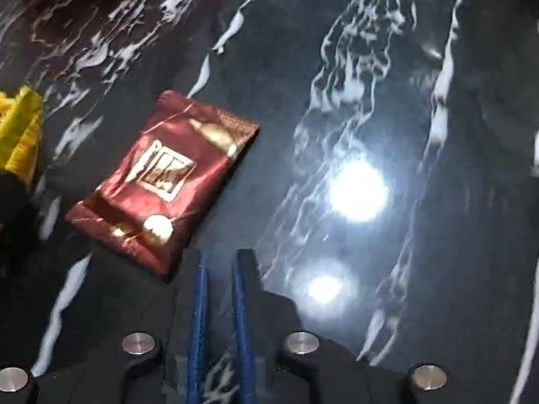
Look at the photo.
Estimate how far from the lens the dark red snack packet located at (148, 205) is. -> About 13.9 centimetres
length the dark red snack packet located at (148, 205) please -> About 6.4 centimetres
